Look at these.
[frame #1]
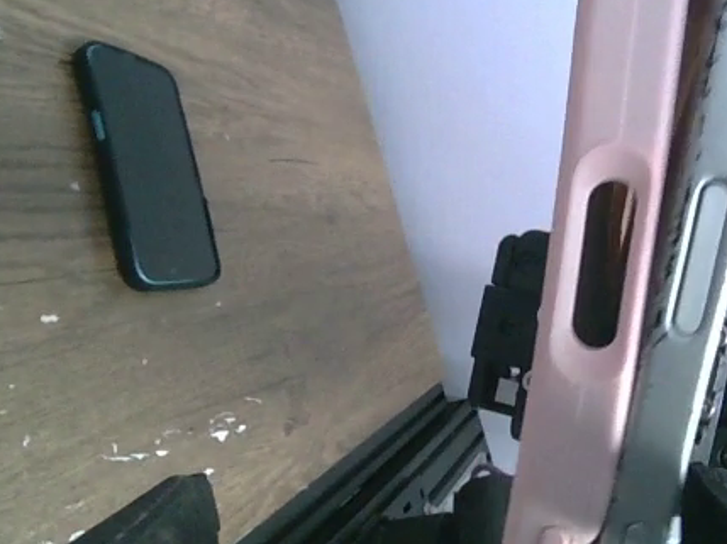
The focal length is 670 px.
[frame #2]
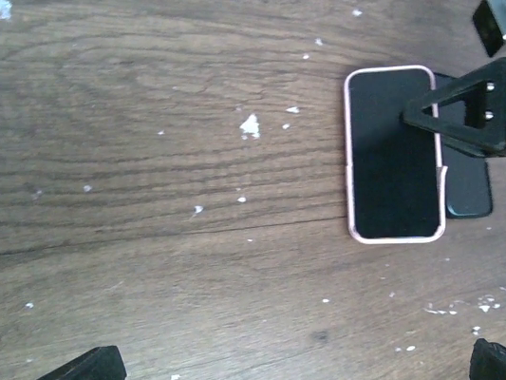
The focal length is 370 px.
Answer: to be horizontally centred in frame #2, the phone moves left.
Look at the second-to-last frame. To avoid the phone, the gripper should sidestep right.
